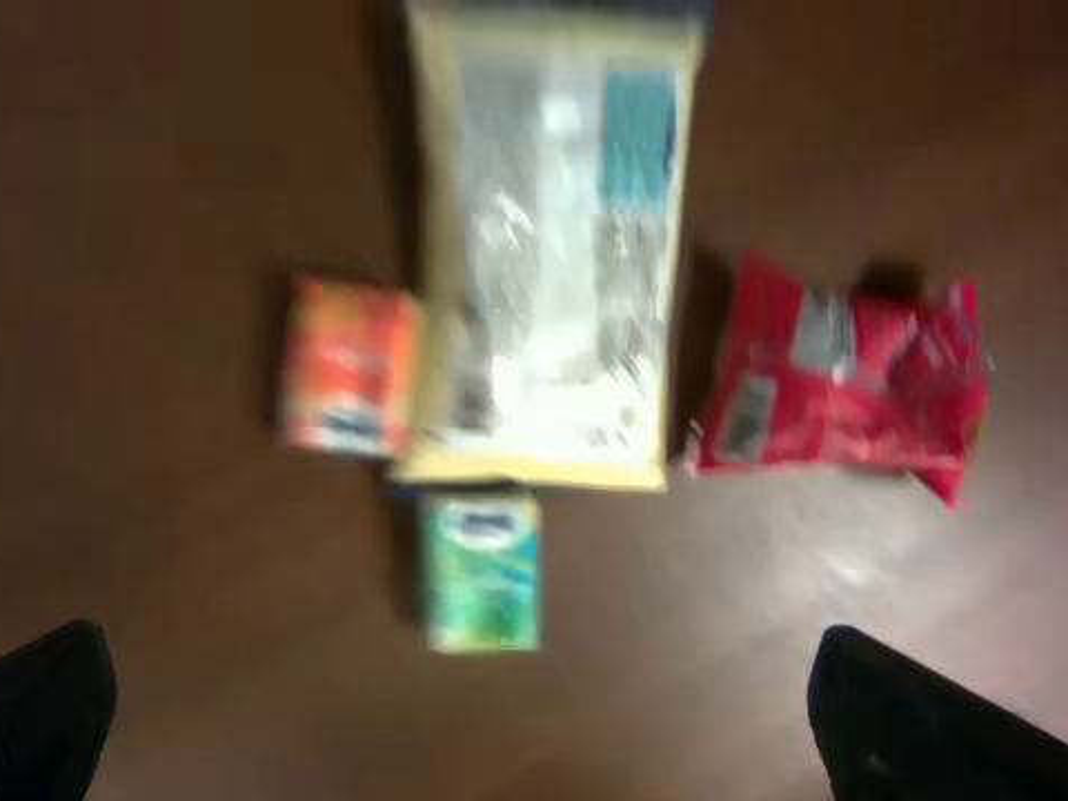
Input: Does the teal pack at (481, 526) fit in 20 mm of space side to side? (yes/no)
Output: No.
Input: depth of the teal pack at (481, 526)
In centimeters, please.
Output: Approximately 35.0 cm.
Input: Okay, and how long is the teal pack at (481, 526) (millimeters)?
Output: Approximately 78 mm.
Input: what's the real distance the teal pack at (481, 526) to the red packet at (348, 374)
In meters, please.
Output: Approximately 0.097 m.
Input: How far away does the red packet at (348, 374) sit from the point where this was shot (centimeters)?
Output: Approximately 33.1 cm.
